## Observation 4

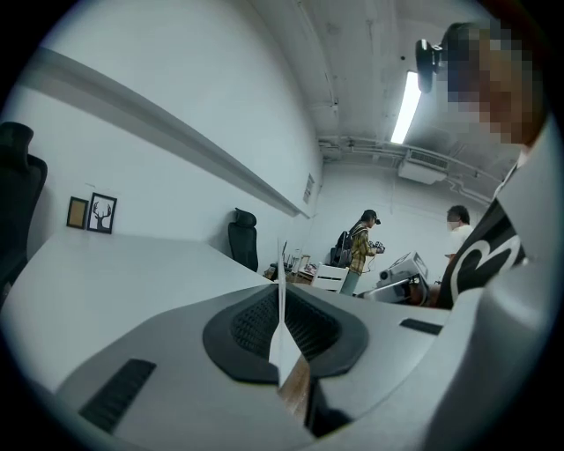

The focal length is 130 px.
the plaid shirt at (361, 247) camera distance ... 4.7 feet
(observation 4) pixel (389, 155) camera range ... 6.5 feet
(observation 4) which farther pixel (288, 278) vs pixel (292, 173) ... pixel (288, 278)
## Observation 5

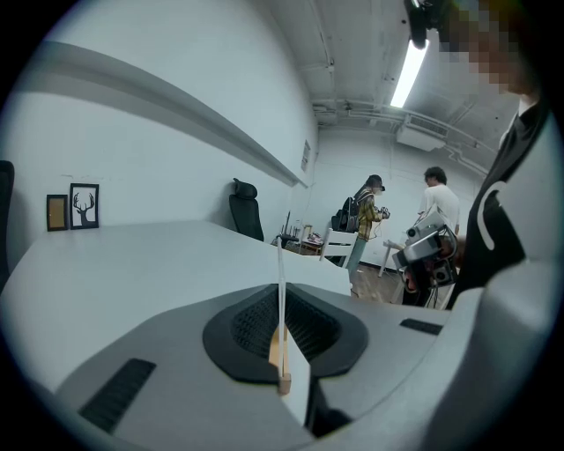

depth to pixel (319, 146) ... 8.6 feet
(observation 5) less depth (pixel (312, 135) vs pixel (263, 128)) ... pixel (263, 128)
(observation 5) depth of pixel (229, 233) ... 2.4 feet
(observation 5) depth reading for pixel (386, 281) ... 6.3 feet
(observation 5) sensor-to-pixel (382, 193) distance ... 7.4 feet
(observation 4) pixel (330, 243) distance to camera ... 8.8 feet
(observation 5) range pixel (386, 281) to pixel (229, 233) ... 8.9 feet
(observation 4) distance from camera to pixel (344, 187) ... 8.9 feet
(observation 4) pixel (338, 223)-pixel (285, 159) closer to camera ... pixel (285, 159)
